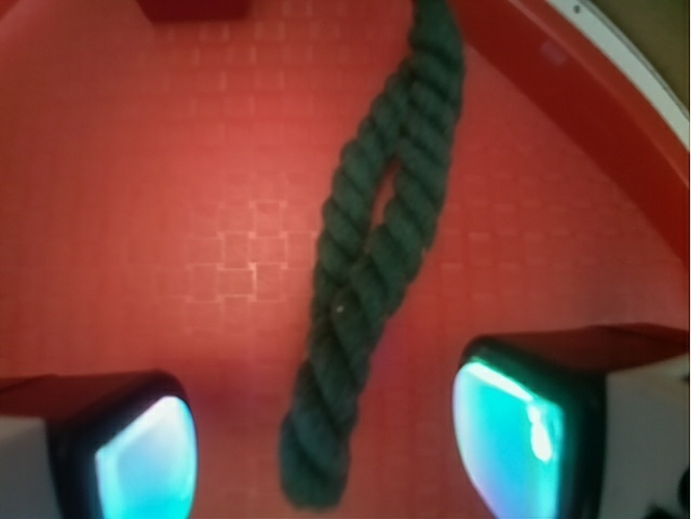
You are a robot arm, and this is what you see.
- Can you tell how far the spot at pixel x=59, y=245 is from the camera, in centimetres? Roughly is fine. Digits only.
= 10
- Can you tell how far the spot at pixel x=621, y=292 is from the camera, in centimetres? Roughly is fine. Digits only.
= 10
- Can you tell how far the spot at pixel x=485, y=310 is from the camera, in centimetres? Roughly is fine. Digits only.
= 10
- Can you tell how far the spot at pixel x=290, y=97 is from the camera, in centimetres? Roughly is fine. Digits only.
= 10
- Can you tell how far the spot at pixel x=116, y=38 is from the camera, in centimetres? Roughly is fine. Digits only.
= 10
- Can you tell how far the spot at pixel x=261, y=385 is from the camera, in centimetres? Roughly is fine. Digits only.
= 9
